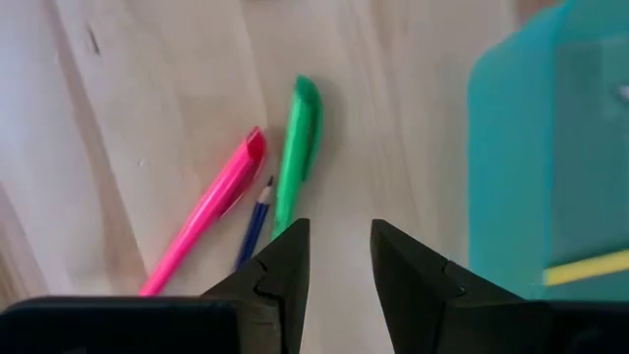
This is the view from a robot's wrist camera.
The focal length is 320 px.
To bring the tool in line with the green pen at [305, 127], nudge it left.
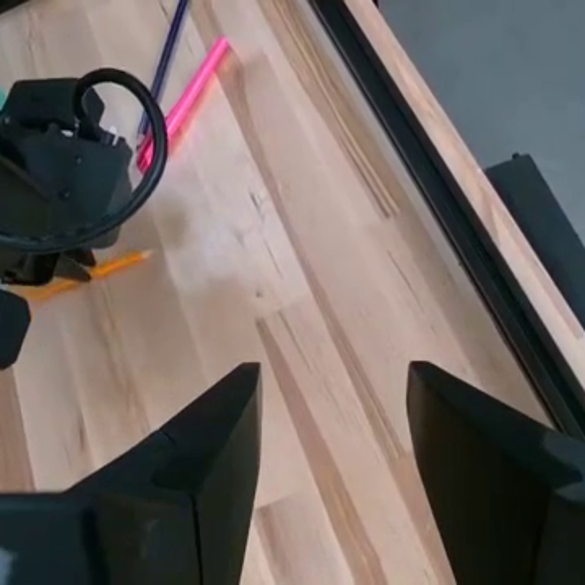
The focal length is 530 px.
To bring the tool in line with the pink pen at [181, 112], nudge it left.
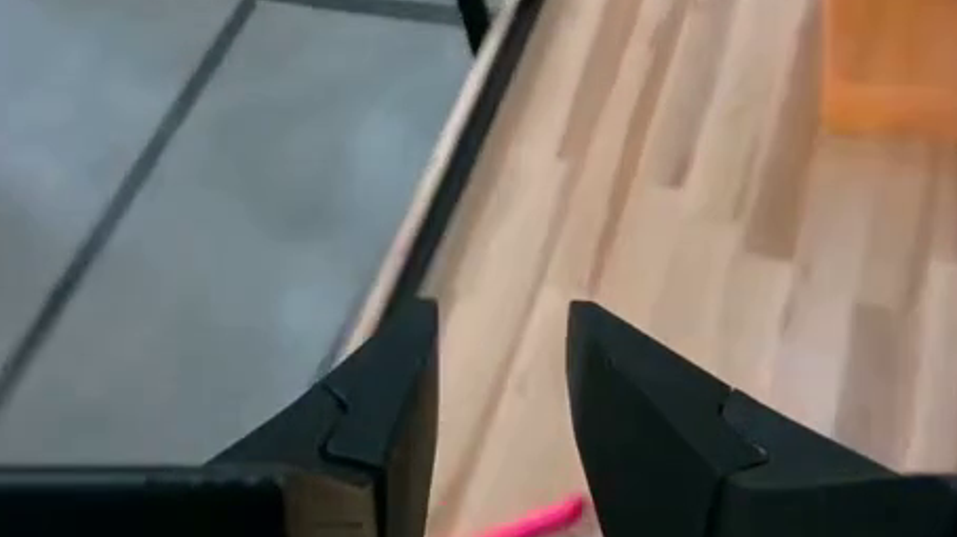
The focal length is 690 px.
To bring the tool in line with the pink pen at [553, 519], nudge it right.
